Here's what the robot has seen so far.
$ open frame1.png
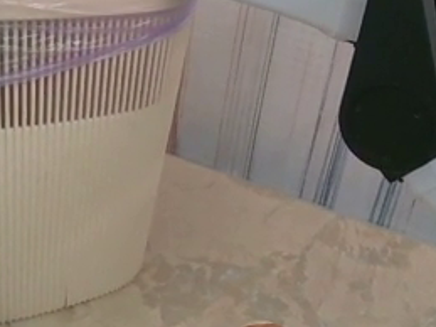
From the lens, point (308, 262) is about 0.680 meters away.
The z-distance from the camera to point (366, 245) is 0.716 meters.
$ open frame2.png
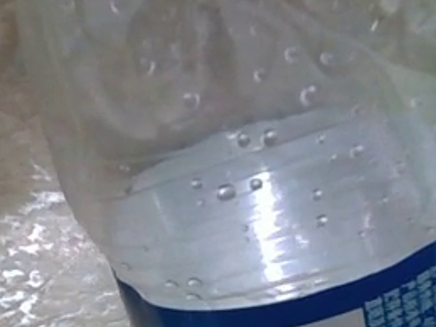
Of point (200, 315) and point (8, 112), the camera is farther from point (8, 112).
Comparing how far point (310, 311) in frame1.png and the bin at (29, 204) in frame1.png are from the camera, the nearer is the bin at (29, 204) in frame1.png.
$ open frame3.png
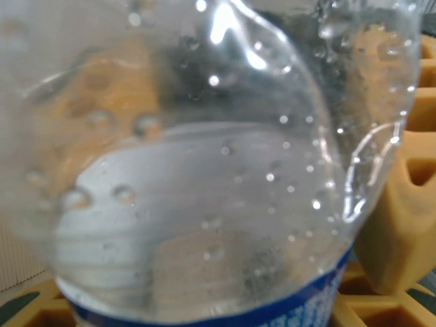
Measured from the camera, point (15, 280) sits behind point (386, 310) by 0.395 meters.
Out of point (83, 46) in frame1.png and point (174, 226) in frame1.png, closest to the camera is point (83, 46) in frame1.png.
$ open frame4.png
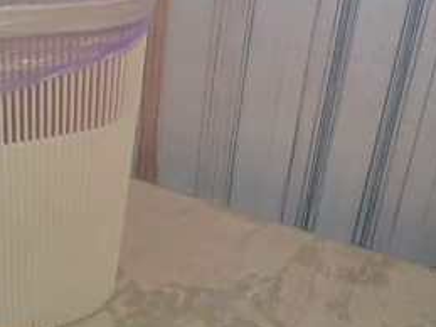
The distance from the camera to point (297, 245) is 0.733 meters.
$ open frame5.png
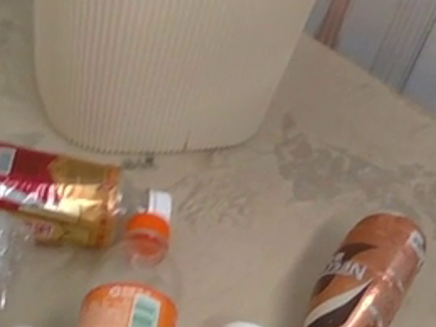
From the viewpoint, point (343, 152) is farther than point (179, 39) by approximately 0.151 meters.
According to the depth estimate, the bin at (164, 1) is 0.448 meters from the camera.
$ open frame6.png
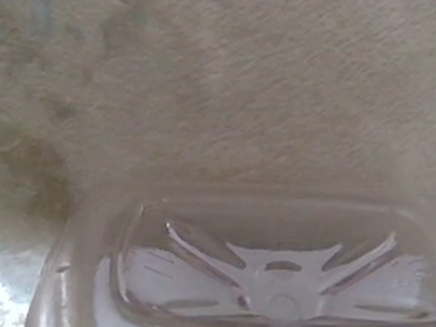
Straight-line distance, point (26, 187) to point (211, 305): 0.040 meters.
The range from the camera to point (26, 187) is 0.107 meters.
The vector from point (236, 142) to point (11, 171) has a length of 0.036 meters.
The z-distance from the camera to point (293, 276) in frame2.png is 0.080 meters.
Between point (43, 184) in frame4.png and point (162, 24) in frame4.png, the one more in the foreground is point (43, 184) in frame4.png.
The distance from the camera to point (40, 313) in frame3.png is 0.057 meters.
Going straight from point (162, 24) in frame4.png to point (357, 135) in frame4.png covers 0.269 meters.
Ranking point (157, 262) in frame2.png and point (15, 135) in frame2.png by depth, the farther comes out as point (15, 135) in frame2.png.
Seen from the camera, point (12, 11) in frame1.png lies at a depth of 0.389 meters.
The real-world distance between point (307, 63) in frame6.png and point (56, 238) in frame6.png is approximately 0.050 meters.
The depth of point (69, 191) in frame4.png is 0.528 meters.
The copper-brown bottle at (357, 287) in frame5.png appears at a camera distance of 0.436 meters.
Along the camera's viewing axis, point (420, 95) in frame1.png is 0.362 meters out.
